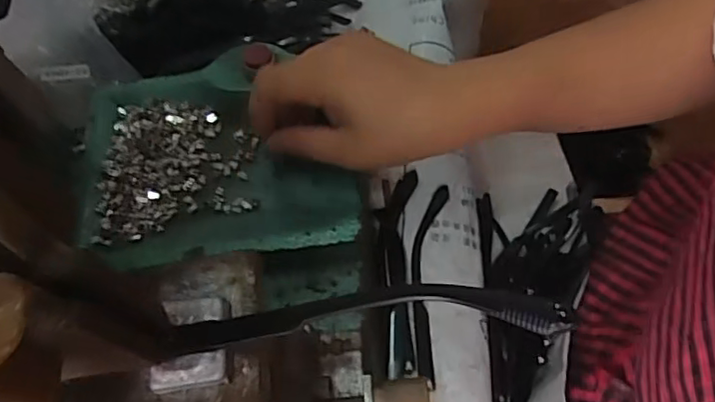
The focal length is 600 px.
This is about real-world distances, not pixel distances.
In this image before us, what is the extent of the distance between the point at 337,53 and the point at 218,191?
139 millimetres

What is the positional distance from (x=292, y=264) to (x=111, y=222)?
5.14 inches

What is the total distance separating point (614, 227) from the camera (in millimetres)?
557

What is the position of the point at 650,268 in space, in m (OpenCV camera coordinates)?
(0.244, 0.056, 0.499)

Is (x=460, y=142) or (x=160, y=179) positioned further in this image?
(x=160, y=179)

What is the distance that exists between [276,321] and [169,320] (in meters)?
0.042

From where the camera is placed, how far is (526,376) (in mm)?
498

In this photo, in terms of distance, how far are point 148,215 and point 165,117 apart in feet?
0.287

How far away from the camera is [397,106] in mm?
351

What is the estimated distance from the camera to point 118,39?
1.897 ft

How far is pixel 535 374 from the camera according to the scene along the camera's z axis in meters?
0.491

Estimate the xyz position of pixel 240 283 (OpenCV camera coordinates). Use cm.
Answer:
(-4.6, 3.2, 23.7)

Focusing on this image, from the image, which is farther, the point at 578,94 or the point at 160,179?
the point at 160,179

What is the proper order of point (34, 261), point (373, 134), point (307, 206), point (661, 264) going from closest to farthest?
point (34, 261) < point (373, 134) < point (307, 206) < point (661, 264)

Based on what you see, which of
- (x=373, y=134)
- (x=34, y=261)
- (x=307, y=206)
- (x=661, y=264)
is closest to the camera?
(x=34, y=261)

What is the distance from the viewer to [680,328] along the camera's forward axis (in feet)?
1.041

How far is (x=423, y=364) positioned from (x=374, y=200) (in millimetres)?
127

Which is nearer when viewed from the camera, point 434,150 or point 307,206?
point 434,150

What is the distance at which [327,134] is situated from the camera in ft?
1.221

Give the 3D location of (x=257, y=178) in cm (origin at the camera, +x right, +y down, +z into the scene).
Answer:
(-7.3, -1.6, 43.4)

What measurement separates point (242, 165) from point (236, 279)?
215 millimetres

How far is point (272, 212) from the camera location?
41.4 cm

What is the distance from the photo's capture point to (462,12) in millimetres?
780
